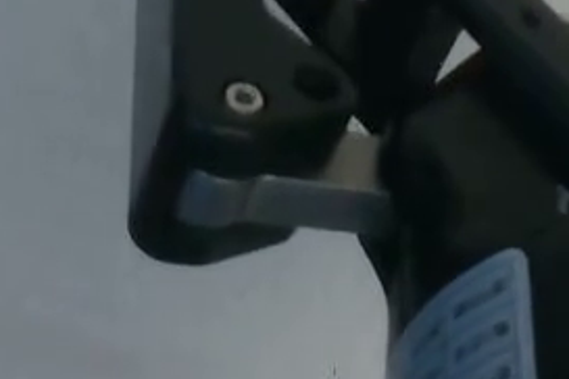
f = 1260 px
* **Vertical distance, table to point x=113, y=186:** 0.0 cm.
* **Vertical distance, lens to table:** 36.7 cm.
